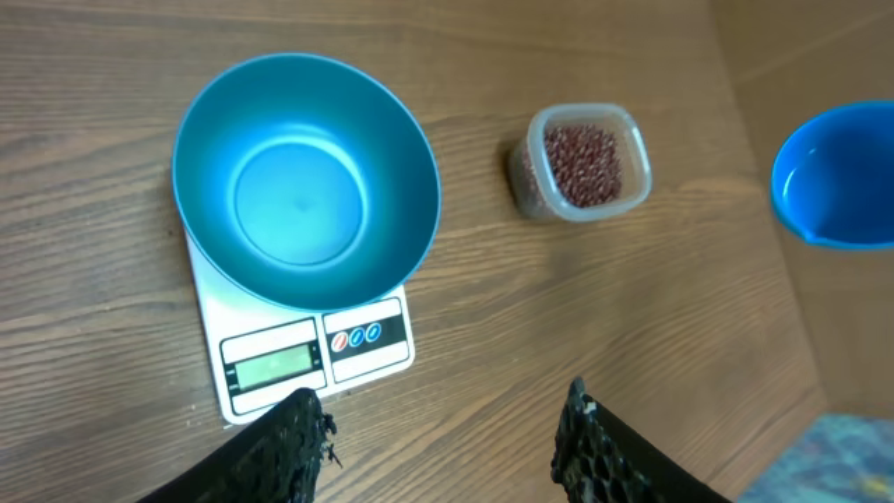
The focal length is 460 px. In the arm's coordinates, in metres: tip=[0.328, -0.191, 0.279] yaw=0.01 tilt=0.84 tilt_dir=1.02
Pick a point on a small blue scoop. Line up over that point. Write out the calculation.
Small blue scoop: at (833, 166)
Spot straight below the gripper: (254, 372)
Error right in the image ≈ 0.293 m
Error up in the image ≈ 0.131 m
Image right, in the arm's axes = (cos(yaw), sin(yaw)) = (cos(0.01), sin(0.01)) = (1.000, 0.010)
Image up, in the arm's axes = (-sin(yaw), cos(yaw)) = (-0.010, 1.000)
Move = error right × image right + error up × image up = 0.293 × (1.000, 0.010) + 0.131 × (-0.010, 1.000) = (0.292, 0.134) m
Goal = tip + move = (0.328, -0.191) + (0.292, 0.134) = (0.620, -0.057) m
Length of the move = √(0.292² + 0.134²) = 0.321 m
Lined up already (within 0.02 m)? 0.321 ≥ 0.02, so no
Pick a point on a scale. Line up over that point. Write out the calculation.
Scale: at (284, 350)
Spot straight below the gripper: (254, 372)
Error right in the image ≈ 0.019 m
Error up in the image ≈ 0.017 m
Image right, in the arm's axes = (cos(yaw), sin(yaw)) = (cos(0.01), sin(0.01)) = (1.000, 0.010)
Image up, in the arm's axes = (-sin(yaw), cos(yaw)) = (-0.010, 1.000)
Move = error right × image right + error up × image up = 0.019 × (1.000, 0.010) + 0.017 × (-0.010, 1.000) = (0.019, 0.017) m
Goal = tip + move = (0.328, -0.191) + (0.019, 0.017) = (0.347, -0.174) m
Length of the move = √(0.019² + 0.017²) = 0.025 m
Lined up already (within 0.02 m)? 0.025 ≥ 0.02, so no
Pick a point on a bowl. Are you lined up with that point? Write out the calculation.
Bowl: at (305, 168)
Spot straight below the gripper: (254, 372)
Error right in the image ≈ 0.017 m
Error up in the image ≈ 0.149 m
Image right, in the arm's axes = (cos(yaw), sin(yaw)) = (cos(0.01), sin(0.01)) = (1.000, 0.010)
Image up, in the arm's axes = (-sin(yaw), cos(yaw)) = (-0.010, 1.000)
Move = error right × image right + error up × image up = 0.017 × (1.000, 0.010) + 0.149 × (-0.010, 1.000) = (0.016, 0.149) m
Goal = tip + move = (0.328, -0.191) + (0.016, 0.149) = (0.344, -0.042) m
Length of the move = √(0.016² + 0.149²) = 0.150 m
Lined up (within 0.02 m)? 0.150 ≥ 0.02, so no
